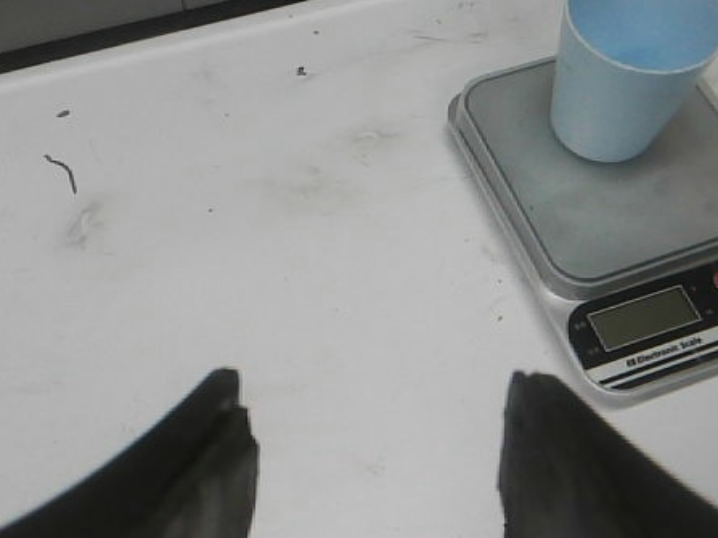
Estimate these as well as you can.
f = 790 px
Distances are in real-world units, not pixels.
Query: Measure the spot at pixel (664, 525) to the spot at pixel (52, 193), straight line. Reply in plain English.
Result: Estimated: 434 millimetres.
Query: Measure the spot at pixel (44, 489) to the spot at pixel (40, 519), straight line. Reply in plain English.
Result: 324 millimetres
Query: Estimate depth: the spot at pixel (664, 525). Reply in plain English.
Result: That's 79 millimetres.
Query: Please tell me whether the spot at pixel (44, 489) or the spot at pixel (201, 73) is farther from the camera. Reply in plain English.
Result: The spot at pixel (201, 73), by depth.
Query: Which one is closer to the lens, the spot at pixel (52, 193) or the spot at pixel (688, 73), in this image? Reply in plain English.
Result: The spot at pixel (688, 73) is closest.
